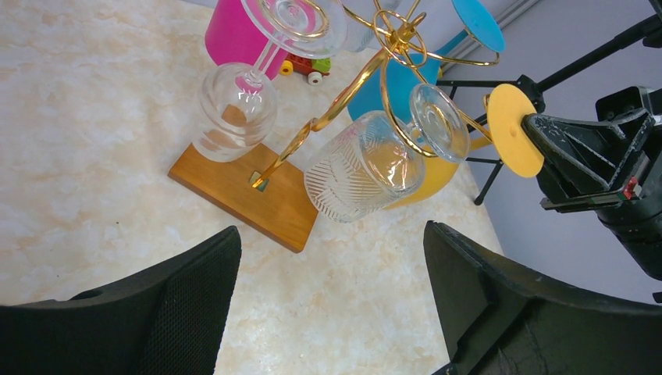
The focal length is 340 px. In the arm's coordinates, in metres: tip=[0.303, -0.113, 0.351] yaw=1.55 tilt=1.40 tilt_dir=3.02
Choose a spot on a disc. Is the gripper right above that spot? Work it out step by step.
Disc: pixel (509, 105)
Where the gripper would land: (183, 317)
Offset right in the image: about 0.142 m
Offset up in the image: about 0.128 m
Image right, in the arm's axes = (cos(yaw), sin(yaw)) = (cos(1.55), sin(1.55)) = (0.021, 1.000)
Image up, in the arm's axes = (-sin(yaw), cos(yaw)) = (-1.000, 0.021)
Move = offset right * image right + offset up * image up = 0.142 * (0.021, 1.000) + 0.128 * (-1.000, 0.021) = (-0.125, 0.145) m
New position = tip + move = (0.303, -0.113) + (-0.125, 0.145) = (0.178, 0.032) m
Length of the move = sqrt((-0.125)^2 + 0.145^2) = 0.191 m
Lined up (within 0.02 m)? 0.191 >= 0.02, so no
